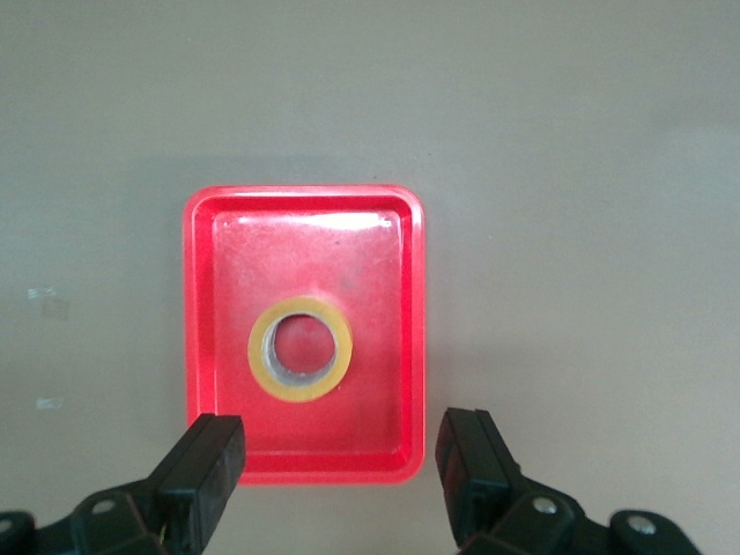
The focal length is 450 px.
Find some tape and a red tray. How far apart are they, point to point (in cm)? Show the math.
Tape: pixel (291, 386), depth ≈ 48.0 cm
Red tray: pixel (342, 245), depth ≈ 52.0 cm
Gap in the image plane ≈ 16.3 cm
Depth gap = 52.0 - 48.0 = 4.0 cm
Total distance = √(gap in the image plane² + depth gap²) = √(16.3² + 4.0²) = 16.8 cm
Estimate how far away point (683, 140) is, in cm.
51.7
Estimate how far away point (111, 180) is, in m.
0.518
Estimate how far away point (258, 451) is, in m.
0.529
